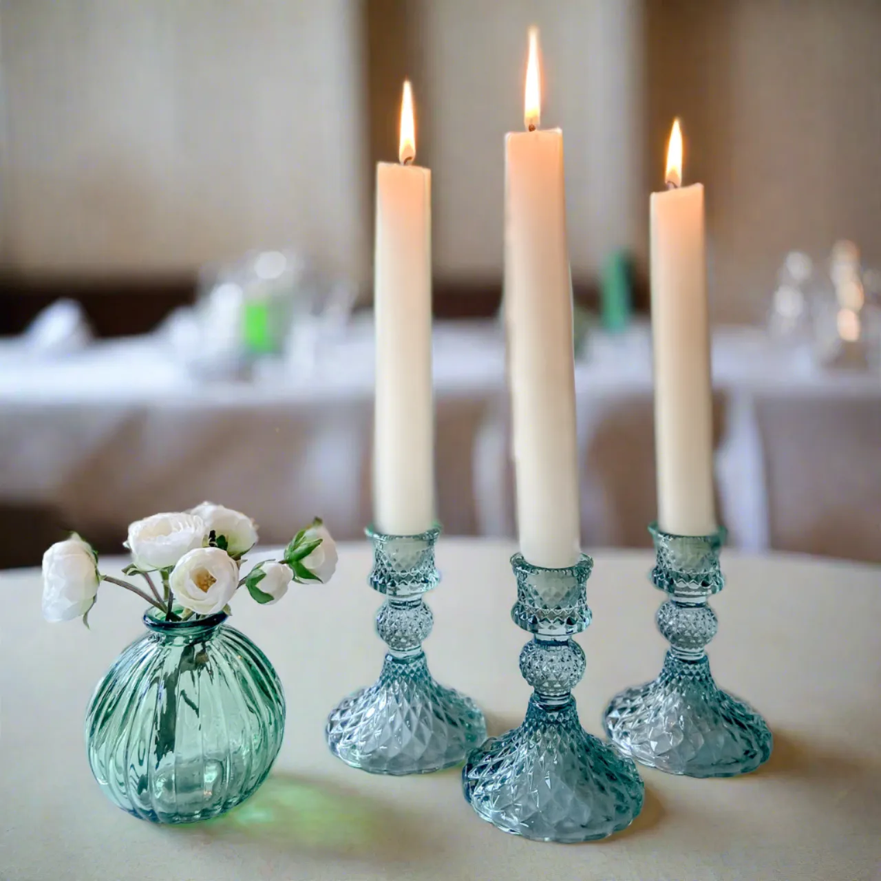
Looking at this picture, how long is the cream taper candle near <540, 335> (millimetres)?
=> That's around 207 millimetres.
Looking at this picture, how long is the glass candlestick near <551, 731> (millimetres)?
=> That's around 110 millimetres.
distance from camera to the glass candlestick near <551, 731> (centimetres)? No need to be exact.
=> Maybe 59 centimetres.
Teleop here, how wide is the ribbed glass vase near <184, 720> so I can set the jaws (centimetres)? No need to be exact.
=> Around 9 centimetres across.
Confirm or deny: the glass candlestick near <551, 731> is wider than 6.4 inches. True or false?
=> false
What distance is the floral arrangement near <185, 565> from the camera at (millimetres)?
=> Roughly 559 millimetres.
